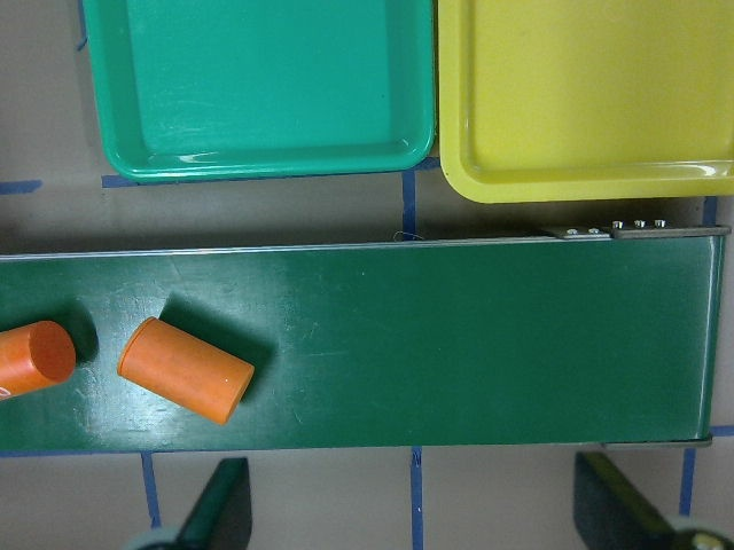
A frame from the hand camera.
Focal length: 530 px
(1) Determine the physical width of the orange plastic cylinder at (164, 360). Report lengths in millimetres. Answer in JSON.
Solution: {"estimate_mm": 45}
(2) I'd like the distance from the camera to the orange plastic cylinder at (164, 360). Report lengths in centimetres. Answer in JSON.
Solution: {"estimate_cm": 36.2}
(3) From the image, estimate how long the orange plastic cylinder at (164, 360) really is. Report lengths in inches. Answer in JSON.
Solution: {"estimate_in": 3.3}
